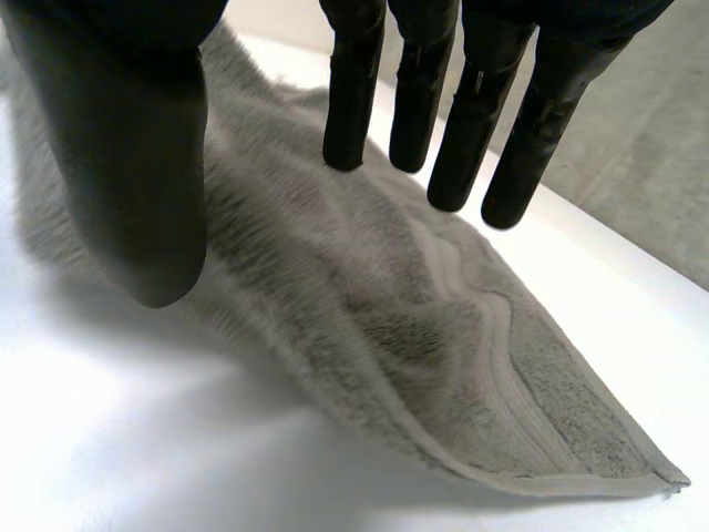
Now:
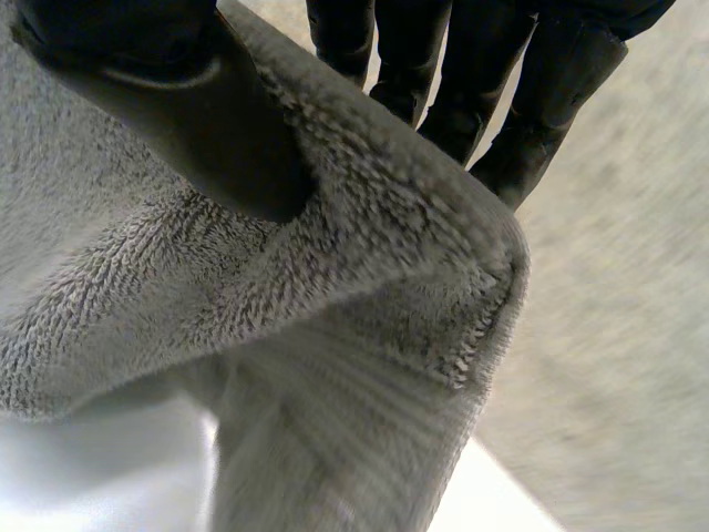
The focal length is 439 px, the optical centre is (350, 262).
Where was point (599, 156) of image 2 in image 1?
out of view
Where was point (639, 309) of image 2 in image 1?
out of view
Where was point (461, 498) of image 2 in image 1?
out of view
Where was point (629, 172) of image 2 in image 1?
out of view
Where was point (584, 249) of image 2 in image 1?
out of view
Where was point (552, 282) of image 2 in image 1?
out of view
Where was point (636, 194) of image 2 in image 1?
out of view
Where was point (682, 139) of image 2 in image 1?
out of view
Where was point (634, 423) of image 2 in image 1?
out of view
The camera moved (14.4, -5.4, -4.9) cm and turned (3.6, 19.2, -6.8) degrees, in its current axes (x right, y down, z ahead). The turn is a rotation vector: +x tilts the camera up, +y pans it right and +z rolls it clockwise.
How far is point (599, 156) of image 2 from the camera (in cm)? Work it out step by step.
Same point in image 1: out of view, so can't triangulate
Depth by eye: about 56.6 cm
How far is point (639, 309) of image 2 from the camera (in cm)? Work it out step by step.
Same point in image 1: out of view, so can't triangulate
Depth by eye: about 55.1 cm
